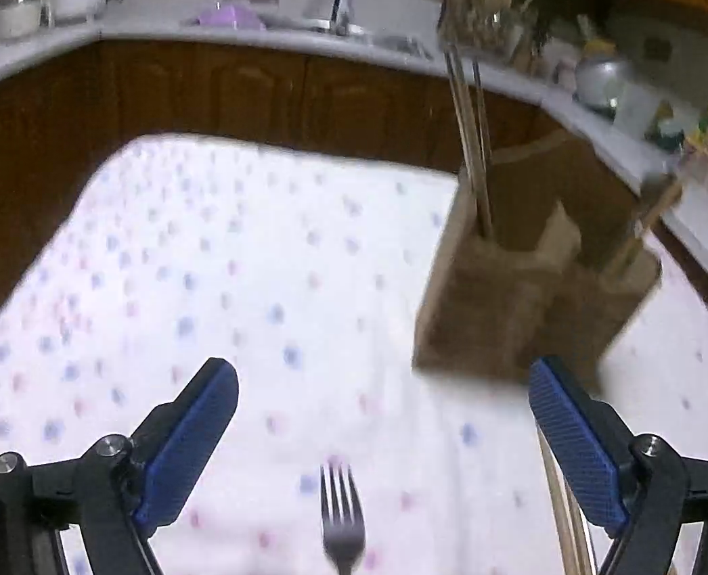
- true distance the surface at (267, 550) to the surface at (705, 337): 52.7 centimeters
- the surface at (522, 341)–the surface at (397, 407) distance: 9.9 centimeters
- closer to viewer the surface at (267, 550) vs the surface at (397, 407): The surface at (267, 550)
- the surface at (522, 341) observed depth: 27.6 centimeters
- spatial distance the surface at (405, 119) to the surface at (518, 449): 109.9 centimeters
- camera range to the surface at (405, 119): 117.0 centimeters
